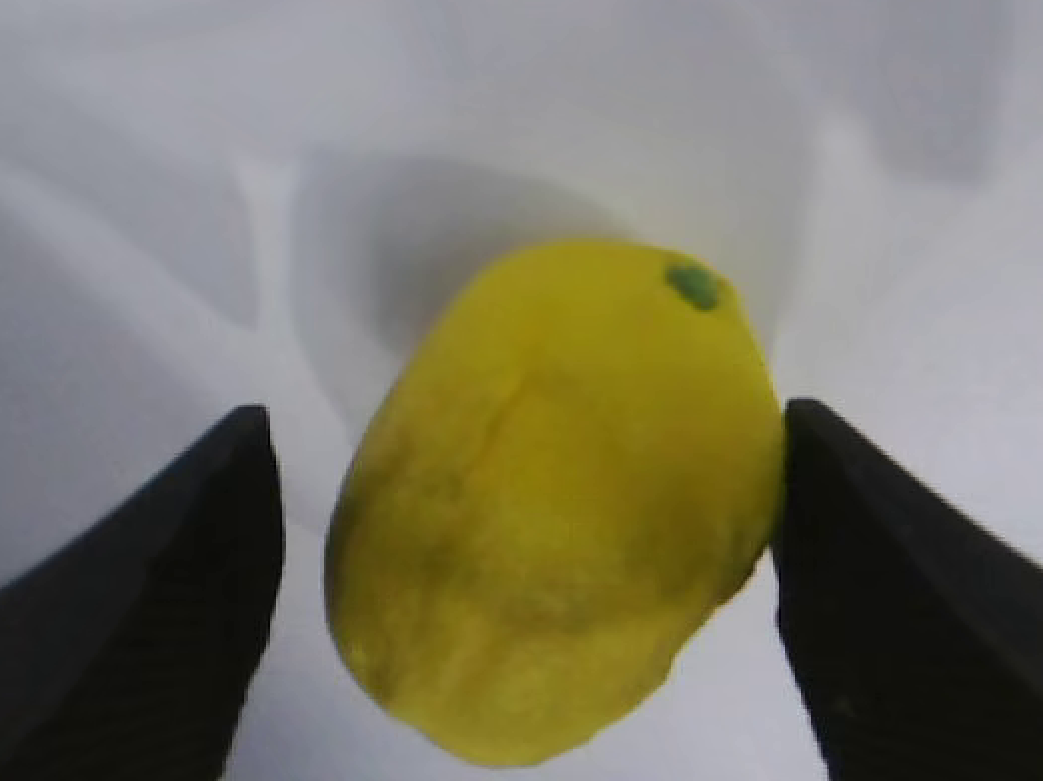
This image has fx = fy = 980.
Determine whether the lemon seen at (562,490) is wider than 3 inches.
nope
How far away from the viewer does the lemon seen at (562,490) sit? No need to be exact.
about 10 centimeters
